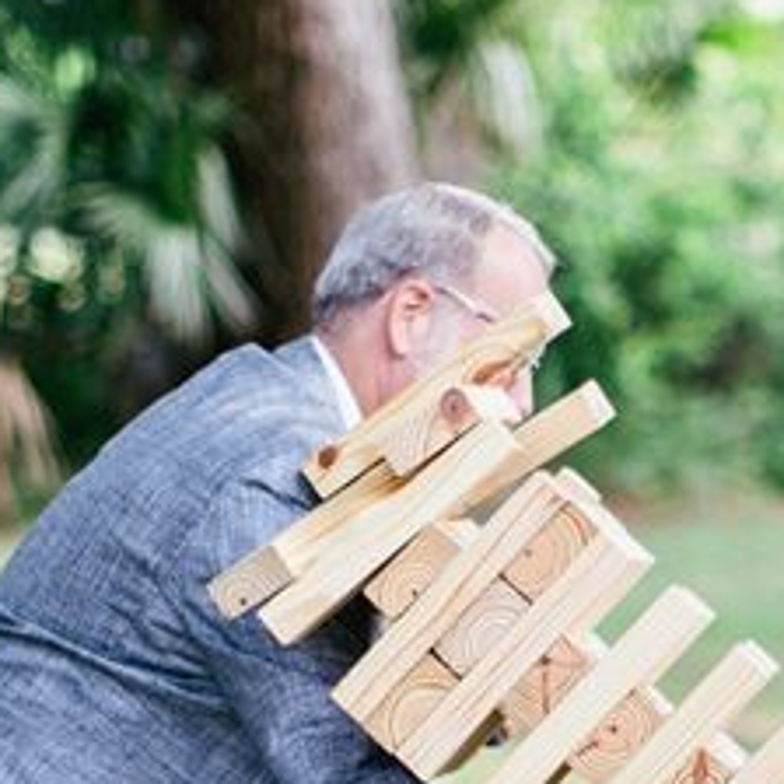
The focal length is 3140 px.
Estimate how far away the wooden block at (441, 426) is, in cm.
338.9
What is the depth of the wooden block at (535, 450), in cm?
337.5
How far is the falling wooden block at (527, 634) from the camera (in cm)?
337.1
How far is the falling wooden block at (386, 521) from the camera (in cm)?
338.1
